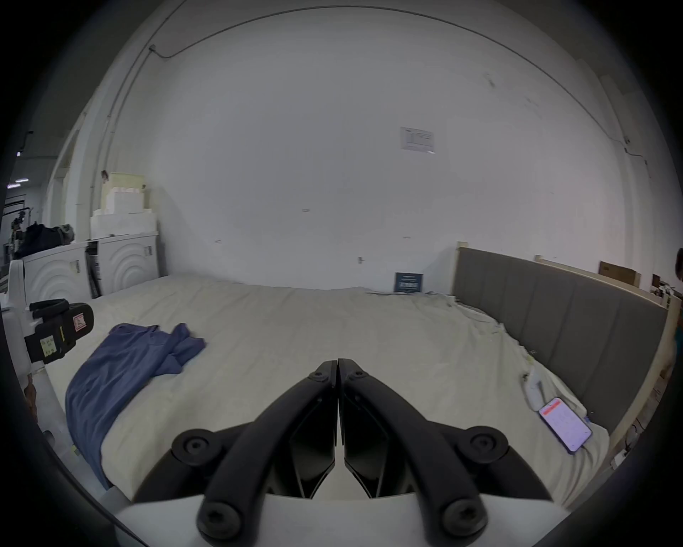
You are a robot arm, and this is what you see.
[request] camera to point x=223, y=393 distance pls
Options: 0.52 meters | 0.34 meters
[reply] 0.34 meters
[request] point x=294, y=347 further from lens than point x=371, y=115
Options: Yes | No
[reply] No
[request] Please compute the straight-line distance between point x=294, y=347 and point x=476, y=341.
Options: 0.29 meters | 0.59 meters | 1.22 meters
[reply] 0.59 meters
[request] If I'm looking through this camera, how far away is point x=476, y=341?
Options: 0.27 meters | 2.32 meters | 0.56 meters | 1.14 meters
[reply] 0.56 meters
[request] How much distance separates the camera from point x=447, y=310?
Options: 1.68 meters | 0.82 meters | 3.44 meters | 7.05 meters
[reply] 0.82 meters
